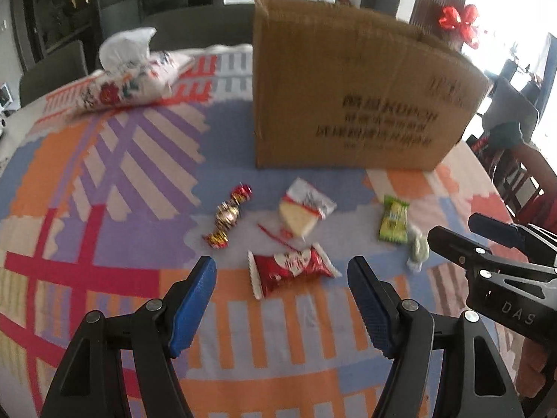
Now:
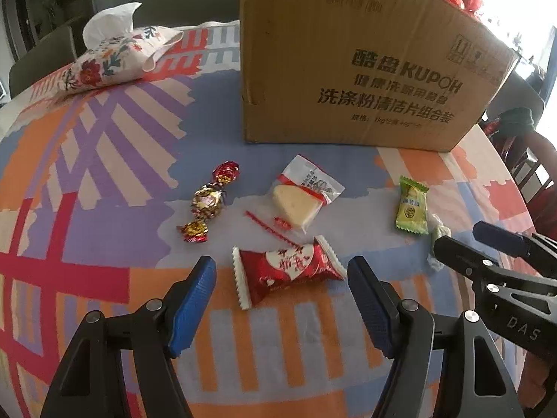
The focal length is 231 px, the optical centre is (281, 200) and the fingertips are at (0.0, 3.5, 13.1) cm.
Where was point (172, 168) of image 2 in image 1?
[195, 188]
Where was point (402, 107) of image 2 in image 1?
[386, 136]
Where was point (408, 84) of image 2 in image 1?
[389, 118]
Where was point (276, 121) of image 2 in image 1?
[281, 151]
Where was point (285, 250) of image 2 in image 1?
[289, 253]
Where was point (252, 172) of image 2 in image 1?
[261, 192]
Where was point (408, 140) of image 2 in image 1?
[393, 162]
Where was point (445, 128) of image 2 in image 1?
[427, 151]
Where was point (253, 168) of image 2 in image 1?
[262, 189]
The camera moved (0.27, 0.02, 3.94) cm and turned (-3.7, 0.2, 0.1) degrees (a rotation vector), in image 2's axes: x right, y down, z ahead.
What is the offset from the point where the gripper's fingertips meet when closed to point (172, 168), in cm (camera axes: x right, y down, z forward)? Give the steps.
Same point in image 1: (195, 188)
Lens distortion: too large to triangulate
Estimated depth: about 16.6 cm
Right of the camera: about -8.6 cm
Down from the camera: about -2.5 cm
Offset = (right, down, depth) - fingertips = (-8.6, -2.5, 16.6) - (0.0, 3.5, 13.1) = (-8.6, -6.0, 3.5) cm
Between the fingers? no
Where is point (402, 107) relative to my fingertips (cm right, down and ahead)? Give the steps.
Same point in image 1: (386, 136)
Lens distortion: too large to triangulate
Estimated depth: about 15.2 cm
Right of the camera: about 9.4 cm
Down from the camera: about -7.3 cm
Offset = (right, down, depth) - fingertips = (9.4, -7.3, 15.2) - (0.0, 3.5, 13.1) = (9.4, -10.8, 2.1) cm
Between the fingers? no
